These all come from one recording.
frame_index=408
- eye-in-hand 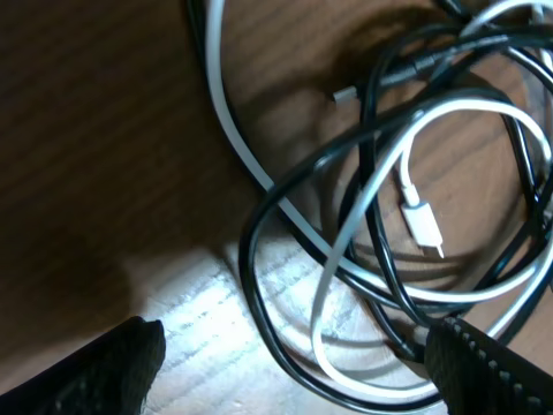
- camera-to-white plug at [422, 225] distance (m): 0.134
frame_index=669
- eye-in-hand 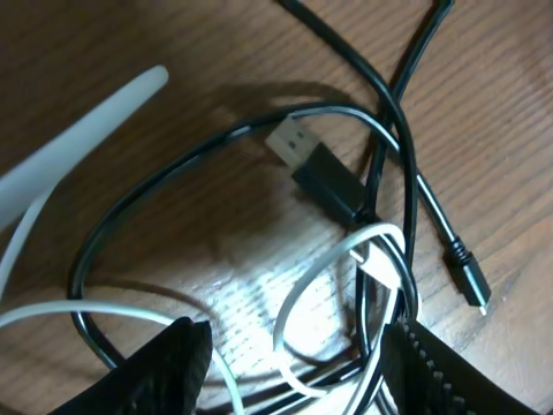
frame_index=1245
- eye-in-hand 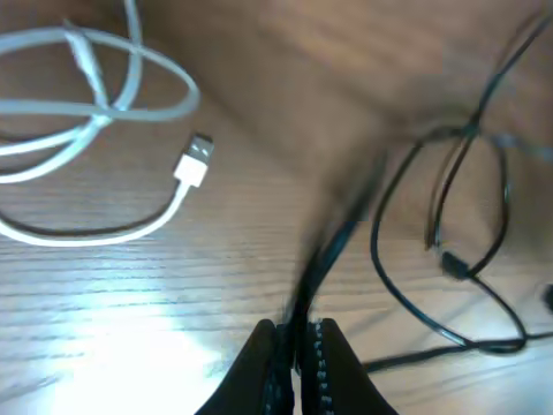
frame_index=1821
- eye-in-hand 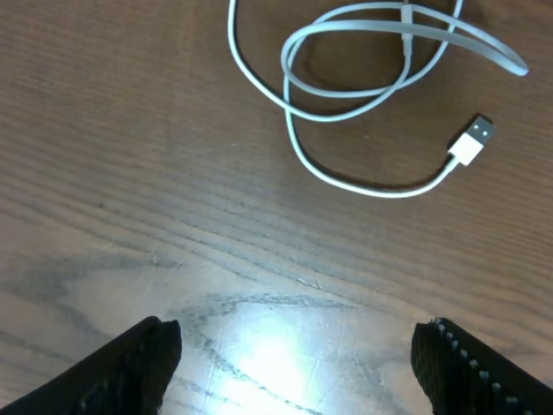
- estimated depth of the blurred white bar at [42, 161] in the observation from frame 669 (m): 0.113
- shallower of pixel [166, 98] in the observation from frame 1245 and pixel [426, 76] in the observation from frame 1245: pixel [166, 98] in the observation from frame 1245
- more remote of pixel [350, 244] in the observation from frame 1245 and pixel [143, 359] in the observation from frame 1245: pixel [350, 244] in the observation from frame 1245
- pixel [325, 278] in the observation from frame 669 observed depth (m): 0.139
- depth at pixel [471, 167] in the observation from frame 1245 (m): 0.308
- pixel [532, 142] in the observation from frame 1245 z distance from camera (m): 0.337
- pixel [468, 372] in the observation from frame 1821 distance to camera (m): 0.072
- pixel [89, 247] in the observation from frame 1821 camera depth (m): 0.226
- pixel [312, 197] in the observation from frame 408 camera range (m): 0.119
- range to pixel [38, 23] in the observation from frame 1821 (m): 0.212
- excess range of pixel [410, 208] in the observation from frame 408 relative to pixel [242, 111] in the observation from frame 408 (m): 0.027
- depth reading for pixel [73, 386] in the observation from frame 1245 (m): 0.208
